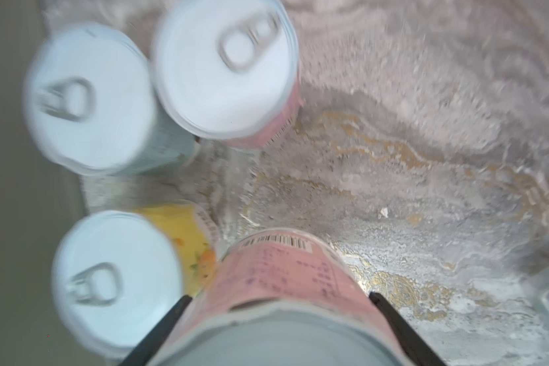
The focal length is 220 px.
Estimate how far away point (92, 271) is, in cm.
12.3
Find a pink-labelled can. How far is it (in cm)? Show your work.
Location: (225, 47)
Edge pixels: (153, 68), (298, 68)
Size in the image = 298 − 153 = 145 px
True size ≈ 7.5 cm
Depth = focal length × true size / size in the image = 220 × 7.5 / 145 = 11.4 cm
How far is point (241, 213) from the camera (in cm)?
17.4
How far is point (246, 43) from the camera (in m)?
0.11
